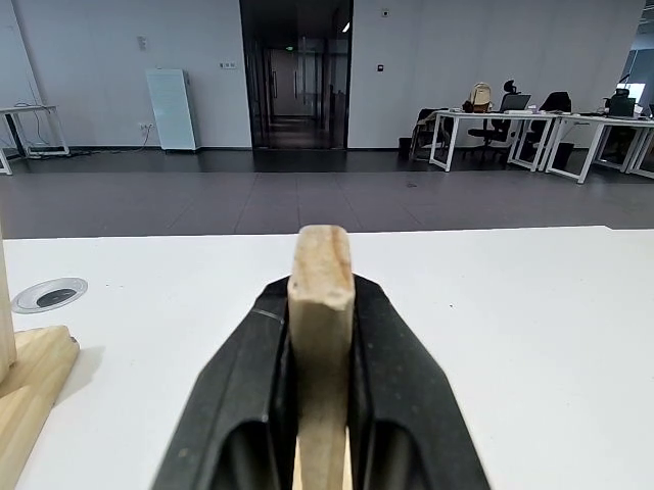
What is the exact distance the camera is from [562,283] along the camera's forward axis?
289mm

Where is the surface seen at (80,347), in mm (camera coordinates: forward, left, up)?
(209, 165, -57)

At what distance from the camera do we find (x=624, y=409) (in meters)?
0.18

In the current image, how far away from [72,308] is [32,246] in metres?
0.16

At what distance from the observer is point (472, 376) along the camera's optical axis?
196mm

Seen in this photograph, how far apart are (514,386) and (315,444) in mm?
166

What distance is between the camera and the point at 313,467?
0.08m

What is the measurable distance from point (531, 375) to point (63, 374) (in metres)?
0.29

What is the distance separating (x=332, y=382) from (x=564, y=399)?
0.19 meters

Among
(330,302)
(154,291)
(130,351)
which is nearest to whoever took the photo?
(330,302)

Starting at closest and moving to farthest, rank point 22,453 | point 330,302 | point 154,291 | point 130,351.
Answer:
point 330,302
point 22,453
point 130,351
point 154,291

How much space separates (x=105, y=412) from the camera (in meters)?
0.17

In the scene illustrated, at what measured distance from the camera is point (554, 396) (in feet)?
0.60

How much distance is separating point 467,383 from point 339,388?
156 millimetres

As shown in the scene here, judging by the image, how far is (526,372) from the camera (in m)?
0.20

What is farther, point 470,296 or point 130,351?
point 470,296

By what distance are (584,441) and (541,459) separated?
30 mm

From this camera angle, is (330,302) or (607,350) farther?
(607,350)

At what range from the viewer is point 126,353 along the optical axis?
8.10 inches

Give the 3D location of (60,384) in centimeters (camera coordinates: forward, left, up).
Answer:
(18.5, 15.9, -7.3)

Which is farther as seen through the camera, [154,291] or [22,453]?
[154,291]

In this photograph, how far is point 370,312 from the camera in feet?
0.23

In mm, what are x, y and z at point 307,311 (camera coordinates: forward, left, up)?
(61, 4, -10)
